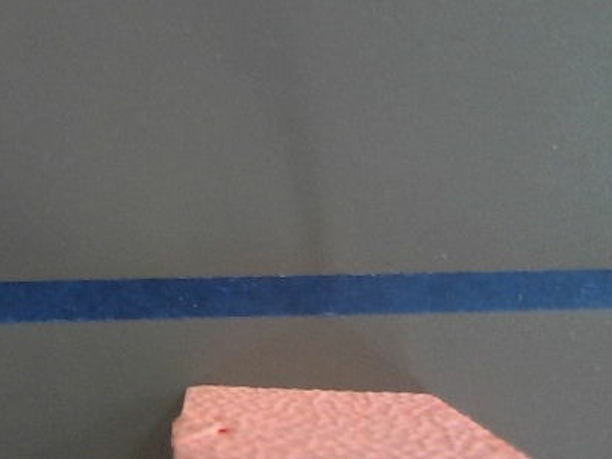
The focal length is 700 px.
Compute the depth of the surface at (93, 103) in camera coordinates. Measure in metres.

0.17

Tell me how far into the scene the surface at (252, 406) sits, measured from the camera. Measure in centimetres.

15

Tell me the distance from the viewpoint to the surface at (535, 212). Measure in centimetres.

18

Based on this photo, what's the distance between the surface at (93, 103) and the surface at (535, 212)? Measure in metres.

0.11

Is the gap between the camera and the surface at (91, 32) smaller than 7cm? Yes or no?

No.

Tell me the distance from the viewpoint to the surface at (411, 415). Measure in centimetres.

15

